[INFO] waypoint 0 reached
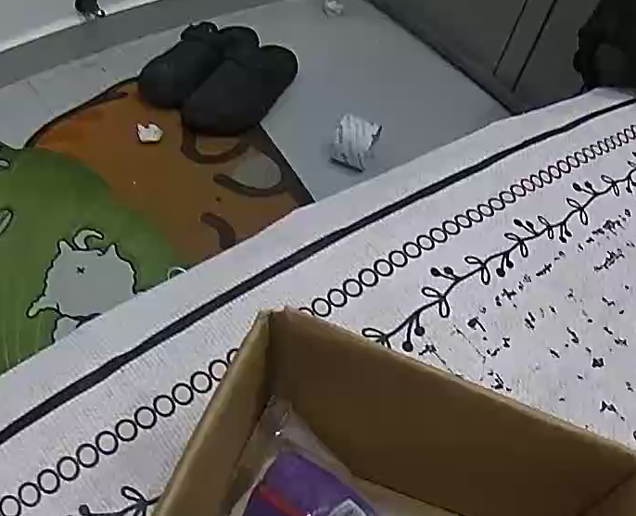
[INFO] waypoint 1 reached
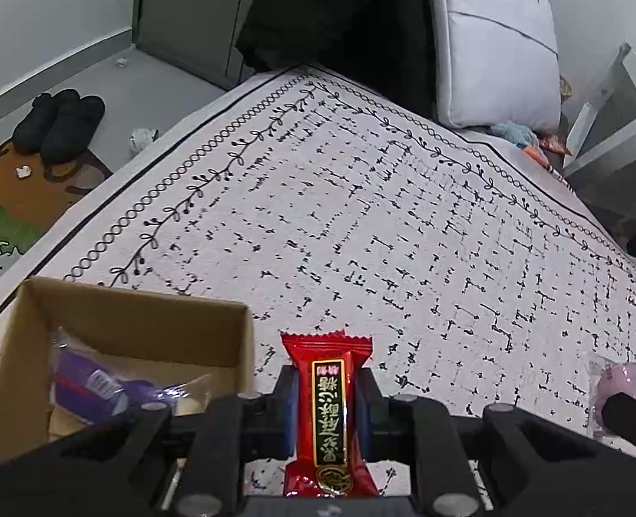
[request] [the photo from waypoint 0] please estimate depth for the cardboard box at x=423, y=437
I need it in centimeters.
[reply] The depth is 25.7 cm.
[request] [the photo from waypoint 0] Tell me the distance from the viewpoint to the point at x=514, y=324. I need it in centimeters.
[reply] I'd say 36.7 cm.
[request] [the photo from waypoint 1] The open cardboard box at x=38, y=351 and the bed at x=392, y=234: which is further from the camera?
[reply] The bed is further away.
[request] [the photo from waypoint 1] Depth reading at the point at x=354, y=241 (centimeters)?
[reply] 42.7 cm from the camera.
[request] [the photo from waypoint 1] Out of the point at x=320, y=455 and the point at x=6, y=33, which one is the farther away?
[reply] The point at x=6, y=33 is further away.
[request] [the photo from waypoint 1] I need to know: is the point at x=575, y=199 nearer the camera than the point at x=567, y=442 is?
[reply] No
